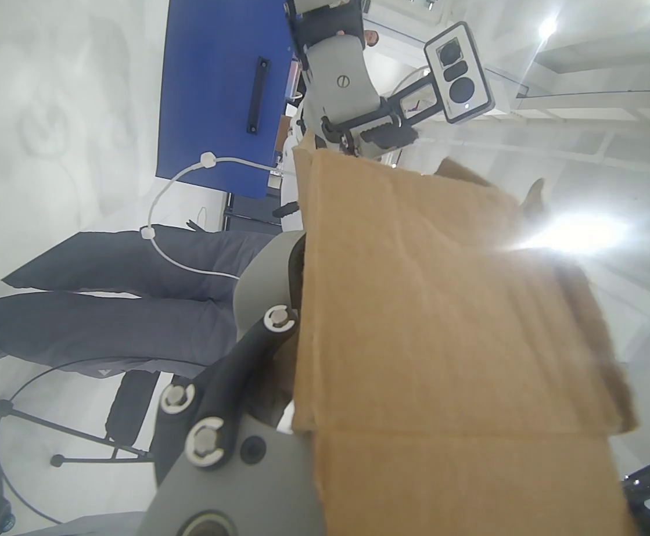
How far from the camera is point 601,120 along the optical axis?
414.6cm

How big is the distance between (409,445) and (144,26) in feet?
1.657

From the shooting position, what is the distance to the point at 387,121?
0.185 m

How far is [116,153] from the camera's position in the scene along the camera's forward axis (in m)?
0.335

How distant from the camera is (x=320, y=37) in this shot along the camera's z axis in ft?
0.575

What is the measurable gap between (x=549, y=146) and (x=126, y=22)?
671.3cm

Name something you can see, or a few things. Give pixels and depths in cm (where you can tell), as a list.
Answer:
- blue cabinet (212, 66): 49.5 cm
- carton (449, 330)

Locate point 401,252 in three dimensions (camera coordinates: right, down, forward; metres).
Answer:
(0.022, -0.004, 0.079)

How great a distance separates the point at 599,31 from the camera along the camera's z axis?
3.420m

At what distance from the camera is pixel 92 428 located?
139.0 cm

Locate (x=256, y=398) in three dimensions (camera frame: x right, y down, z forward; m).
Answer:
(-0.018, 0.034, 0.073)

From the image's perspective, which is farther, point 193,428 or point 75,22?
point 75,22

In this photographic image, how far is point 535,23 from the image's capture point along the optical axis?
4.151 m

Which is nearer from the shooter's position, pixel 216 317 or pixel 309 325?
pixel 309 325

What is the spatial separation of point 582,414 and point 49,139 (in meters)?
0.379

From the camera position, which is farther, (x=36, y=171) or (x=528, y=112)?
(x=528, y=112)

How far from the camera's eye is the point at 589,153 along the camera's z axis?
4336 mm

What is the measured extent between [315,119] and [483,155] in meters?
7.280
